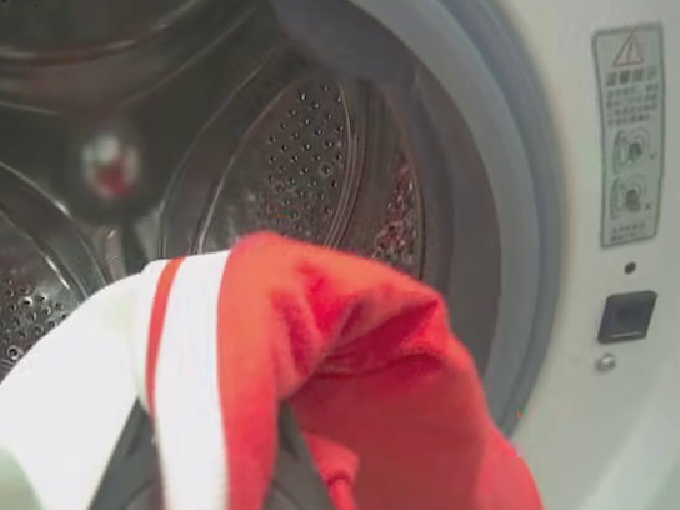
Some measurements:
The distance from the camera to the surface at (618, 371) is 10.7 inches.
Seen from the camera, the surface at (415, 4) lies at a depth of 7.0 inches.
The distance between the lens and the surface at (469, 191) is 8.9 inches.
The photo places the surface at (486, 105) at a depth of 7.9 inches.
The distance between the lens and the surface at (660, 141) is 9.1 inches.
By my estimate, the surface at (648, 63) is 8.6 inches from the camera.
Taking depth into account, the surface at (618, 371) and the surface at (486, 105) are 5.3 inches apart.
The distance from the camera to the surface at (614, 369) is 10.7 inches.
